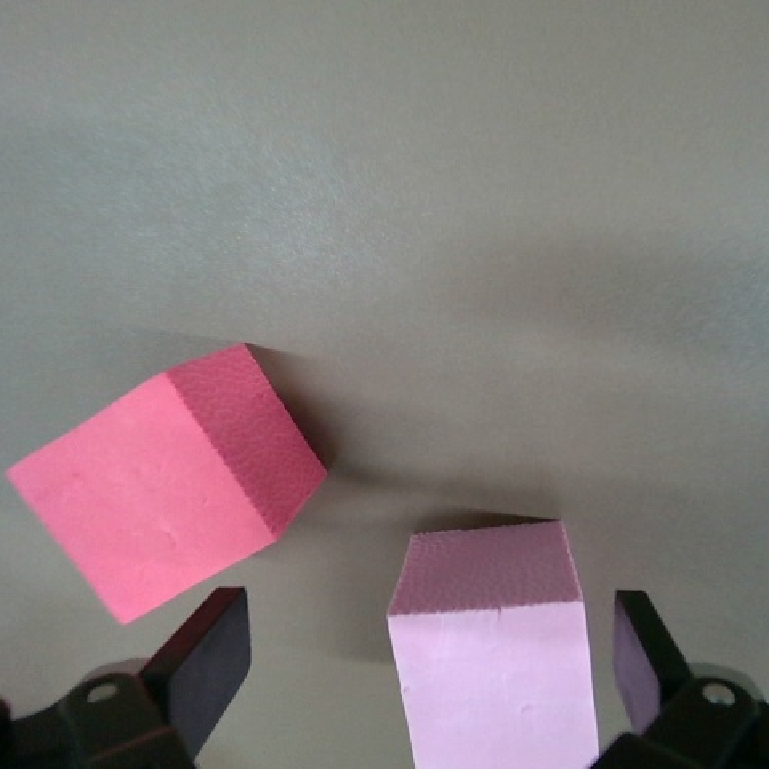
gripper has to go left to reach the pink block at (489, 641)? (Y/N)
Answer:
N
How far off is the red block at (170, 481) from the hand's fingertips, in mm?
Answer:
88
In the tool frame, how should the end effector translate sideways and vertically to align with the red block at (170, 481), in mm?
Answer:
78 left, then 34 up
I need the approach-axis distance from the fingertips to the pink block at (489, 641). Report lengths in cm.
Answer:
2.5
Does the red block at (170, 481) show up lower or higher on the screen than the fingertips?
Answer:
higher
